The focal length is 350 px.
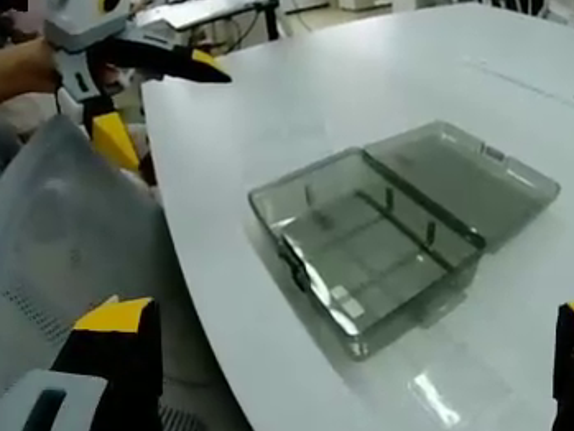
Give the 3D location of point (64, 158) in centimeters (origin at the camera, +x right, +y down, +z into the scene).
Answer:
(-21.9, -4.2, 28.6)

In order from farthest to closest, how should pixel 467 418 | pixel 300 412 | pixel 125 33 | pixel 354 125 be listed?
1. pixel 354 125
2. pixel 125 33
3. pixel 300 412
4. pixel 467 418

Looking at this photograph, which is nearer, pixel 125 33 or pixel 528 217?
pixel 528 217

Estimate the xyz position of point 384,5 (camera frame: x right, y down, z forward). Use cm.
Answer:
(127.8, -293.0, 408.9)

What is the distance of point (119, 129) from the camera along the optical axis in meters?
0.220

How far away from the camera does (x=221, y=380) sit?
0.787ft

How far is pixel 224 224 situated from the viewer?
351 mm

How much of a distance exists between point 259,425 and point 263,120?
40.8cm

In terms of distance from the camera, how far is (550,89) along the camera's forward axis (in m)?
0.434

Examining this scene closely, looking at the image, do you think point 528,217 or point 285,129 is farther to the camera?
point 285,129

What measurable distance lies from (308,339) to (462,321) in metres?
0.112

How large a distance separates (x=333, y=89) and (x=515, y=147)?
31.1cm

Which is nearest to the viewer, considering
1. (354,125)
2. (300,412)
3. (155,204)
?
(300,412)

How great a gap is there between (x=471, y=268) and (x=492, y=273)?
32mm

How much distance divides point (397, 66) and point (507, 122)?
0.271 meters

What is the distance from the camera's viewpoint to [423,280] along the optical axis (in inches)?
10.03

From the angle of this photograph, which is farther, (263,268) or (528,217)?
(263,268)

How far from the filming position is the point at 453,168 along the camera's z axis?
304mm

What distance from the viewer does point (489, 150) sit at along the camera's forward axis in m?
0.307

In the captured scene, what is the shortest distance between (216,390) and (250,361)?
3.7 centimetres

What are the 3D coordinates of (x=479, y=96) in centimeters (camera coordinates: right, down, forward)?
(29.2, -17.8, 44.9)

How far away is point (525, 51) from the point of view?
573mm

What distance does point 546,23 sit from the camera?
0.746 metres
